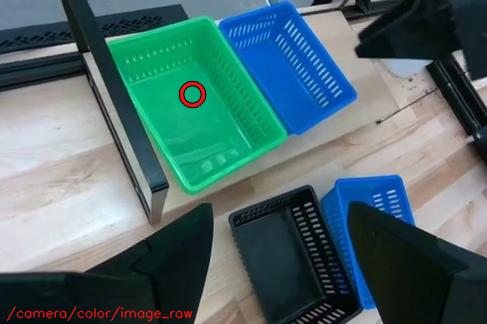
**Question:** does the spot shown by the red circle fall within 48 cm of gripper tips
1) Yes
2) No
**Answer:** 1) Yes

